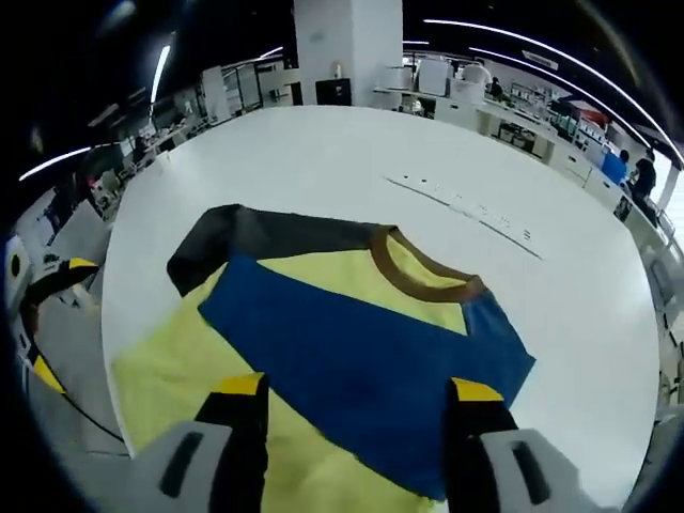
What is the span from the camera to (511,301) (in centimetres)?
20.9

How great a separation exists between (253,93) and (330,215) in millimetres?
6298

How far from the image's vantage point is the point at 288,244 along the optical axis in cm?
27.1

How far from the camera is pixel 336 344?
18.4 cm

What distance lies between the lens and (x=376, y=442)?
132 millimetres

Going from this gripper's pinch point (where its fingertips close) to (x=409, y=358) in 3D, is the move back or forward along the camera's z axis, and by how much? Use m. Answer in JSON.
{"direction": "forward", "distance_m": 0.047}

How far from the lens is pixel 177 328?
19.9 centimetres

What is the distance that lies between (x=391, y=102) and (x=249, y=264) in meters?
2.909

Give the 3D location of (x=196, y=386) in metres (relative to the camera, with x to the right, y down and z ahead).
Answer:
(-0.152, 0.109, 0.159)

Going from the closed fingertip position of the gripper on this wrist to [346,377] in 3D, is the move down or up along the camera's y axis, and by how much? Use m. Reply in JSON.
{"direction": "down", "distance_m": 0.027}

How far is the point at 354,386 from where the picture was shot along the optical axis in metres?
0.162

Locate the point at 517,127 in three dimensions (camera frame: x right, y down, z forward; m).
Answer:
(3.287, -2.924, 2.865)

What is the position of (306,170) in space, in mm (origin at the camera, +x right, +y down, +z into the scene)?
(-94, -209, 413)

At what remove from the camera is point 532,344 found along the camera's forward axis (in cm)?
17.4

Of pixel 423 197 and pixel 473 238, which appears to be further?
pixel 423 197

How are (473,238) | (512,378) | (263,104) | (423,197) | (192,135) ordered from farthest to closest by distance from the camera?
1. (263,104)
2. (192,135)
3. (423,197)
4. (473,238)
5. (512,378)

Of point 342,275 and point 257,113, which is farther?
point 257,113

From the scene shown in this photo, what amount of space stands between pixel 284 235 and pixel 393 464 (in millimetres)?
275

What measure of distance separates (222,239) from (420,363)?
28.3 centimetres

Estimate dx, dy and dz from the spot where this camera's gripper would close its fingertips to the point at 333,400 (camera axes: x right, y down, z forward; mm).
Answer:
(-26, 43, 28)

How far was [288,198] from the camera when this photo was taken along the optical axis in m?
0.348

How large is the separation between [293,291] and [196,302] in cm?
12.7

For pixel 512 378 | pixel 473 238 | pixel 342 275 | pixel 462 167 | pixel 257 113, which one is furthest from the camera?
pixel 257 113

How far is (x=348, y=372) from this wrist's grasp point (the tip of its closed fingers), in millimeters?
50

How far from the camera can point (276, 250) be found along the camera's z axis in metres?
0.263

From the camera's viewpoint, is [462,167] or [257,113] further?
[257,113]

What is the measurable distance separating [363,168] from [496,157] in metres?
0.407
